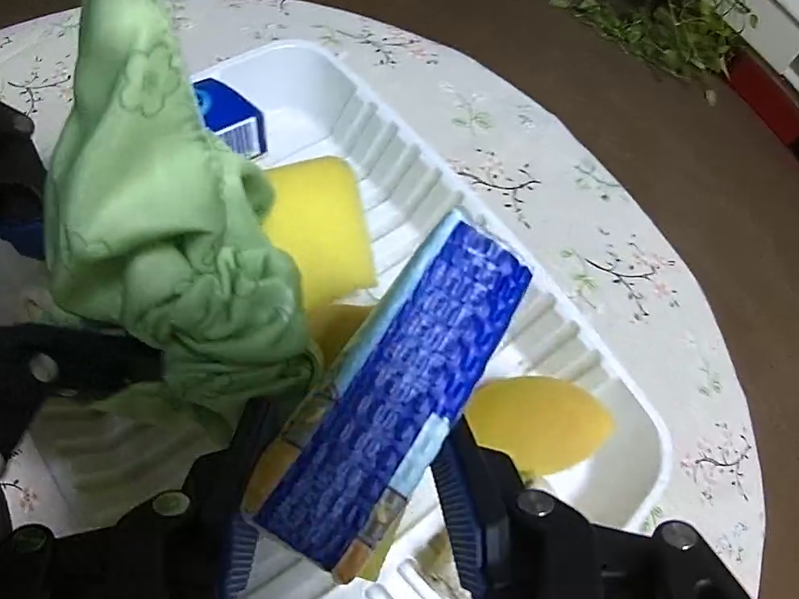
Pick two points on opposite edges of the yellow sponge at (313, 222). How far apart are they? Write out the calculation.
Actual size ≈ 5.5 cm
Edge pixels: (300, 161), (331, 304)
Size in the image = √((331 - 300)² + (304 - 161)²) = 146 px
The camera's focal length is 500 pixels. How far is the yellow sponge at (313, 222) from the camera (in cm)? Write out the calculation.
Distance from the camera = focal length · actual size / size in the image = 500 · 5.5 / 146 = 18.8 cm
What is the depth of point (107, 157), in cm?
8.7
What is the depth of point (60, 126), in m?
0.226
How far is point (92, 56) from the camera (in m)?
0.081
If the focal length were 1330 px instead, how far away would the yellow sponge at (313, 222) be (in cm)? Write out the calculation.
Distance from the camera = focal length · actual size / size in the image = 1330 · 5.5 / 146 = 50.1 cm
